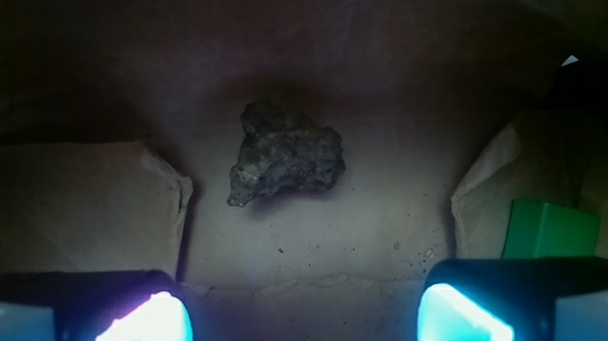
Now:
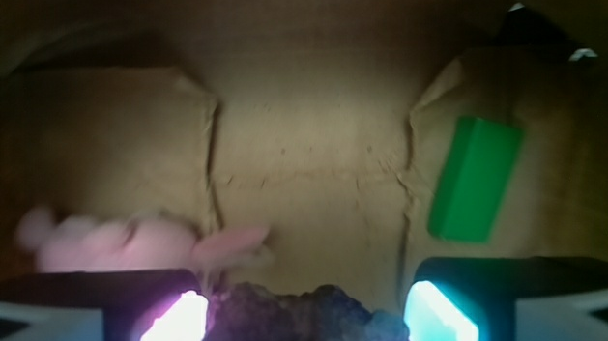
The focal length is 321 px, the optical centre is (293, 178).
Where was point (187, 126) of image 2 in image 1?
[154, 218]
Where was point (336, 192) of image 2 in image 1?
[354, 306]
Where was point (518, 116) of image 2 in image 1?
[587, 196]
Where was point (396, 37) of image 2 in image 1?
[423, 102]
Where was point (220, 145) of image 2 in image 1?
[197, 243]
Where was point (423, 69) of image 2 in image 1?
[460, 140]
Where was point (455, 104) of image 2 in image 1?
[506, 185]
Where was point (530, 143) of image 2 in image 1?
[605, 230]
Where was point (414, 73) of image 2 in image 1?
[448, 146]
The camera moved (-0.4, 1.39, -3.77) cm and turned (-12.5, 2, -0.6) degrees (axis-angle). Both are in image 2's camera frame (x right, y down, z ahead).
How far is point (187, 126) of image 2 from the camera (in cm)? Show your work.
Same point in image 1: (154, 218)
Lens distortion: small
With the camera's turn undone = (154, 218) rotated by (12.5, -2, 0.6) degrees = (141, 146)
Shift in x = 141 − 187 = -46 px
Pixels from centre = 141 − 293 = -152 px
Depth = (focal length × move right − pixels from centre × move ahead) ÷ shift = (321 × (-0.4) − (-152) × (-3.77)) ÷ (-46) = (-128.4 − 573.04) ÷ (-46) = -701.44 ÷ (-46) = 15.2 cm
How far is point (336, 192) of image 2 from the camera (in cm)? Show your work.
Same point in image 1: (354, 306)
Lens distortion: small
With the camera's turn undone = (354, 306) rotated by (12.5, -2, 0.6) degrees = (338, 230)
Shift in y = 230 − 192 = 38 px
Pixels from centre = 230 − 178 = 52 px
Depth = (focal length × move down − pixels from centre × move ahead) ÷ shift = (321 × 1.39 − 52 × (-3.77)) ÷ 38 = (446.19 − (-196.04)) ÷ 38 = 642.23 ÷ 38 = 16.9 cm
